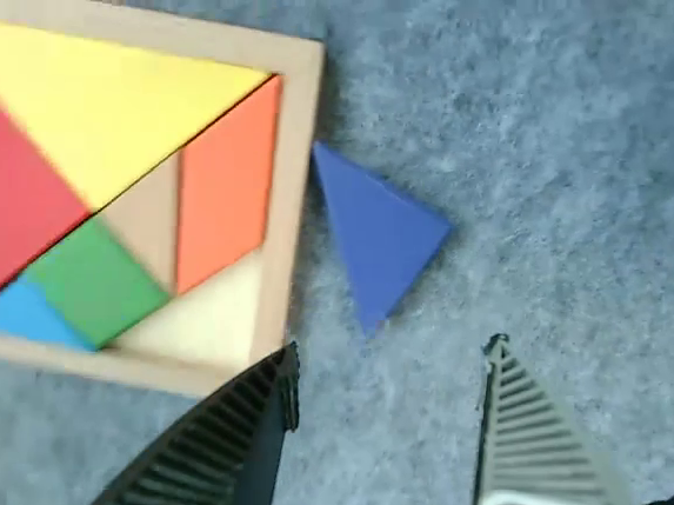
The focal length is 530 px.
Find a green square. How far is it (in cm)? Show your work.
Position in the image: (94, 283)
Opposite edges: (59, 244), (131, 324)
Size in pixels = sqrt((131 - 59)**2 + (324 - 244)**2) = 108 px
Actual size ~ 3.3 cm
Distance = focal length * actual size / size in pixels = 530 * 3.3 / 108 = 16.2 cm
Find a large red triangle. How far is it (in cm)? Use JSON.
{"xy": [13, 206], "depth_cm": 16.3}
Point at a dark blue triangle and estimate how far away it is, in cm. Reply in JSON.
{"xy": [389, 236], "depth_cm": 15.5}
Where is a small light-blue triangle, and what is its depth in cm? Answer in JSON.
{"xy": [18, 312], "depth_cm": 17.9}
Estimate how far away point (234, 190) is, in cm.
15.5
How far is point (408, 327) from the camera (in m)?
0.177
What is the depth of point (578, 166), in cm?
15.1
